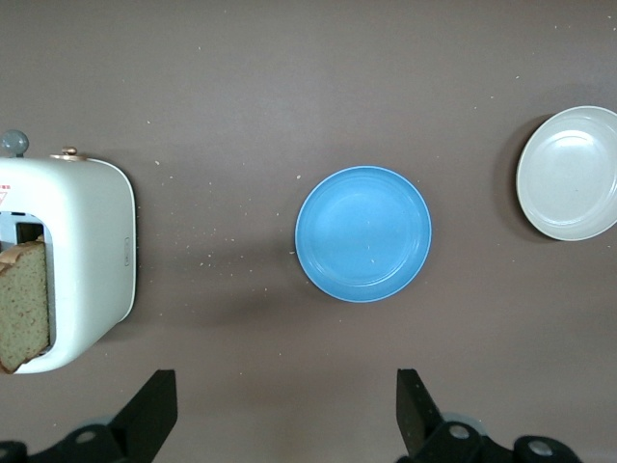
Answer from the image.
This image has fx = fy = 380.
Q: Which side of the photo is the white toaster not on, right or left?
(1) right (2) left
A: 1
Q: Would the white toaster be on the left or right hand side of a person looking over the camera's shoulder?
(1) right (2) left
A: 2
